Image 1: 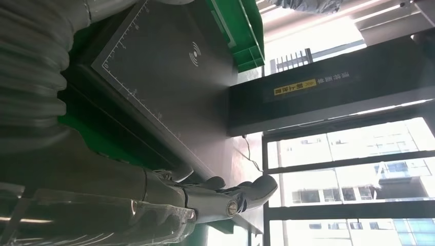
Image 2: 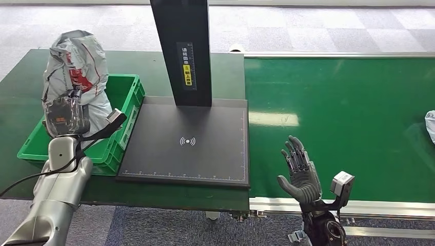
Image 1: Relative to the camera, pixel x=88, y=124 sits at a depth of 244 millimetres.
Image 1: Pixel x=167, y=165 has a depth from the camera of 325 millimetres.
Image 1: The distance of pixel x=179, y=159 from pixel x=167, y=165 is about 24 millimetres.
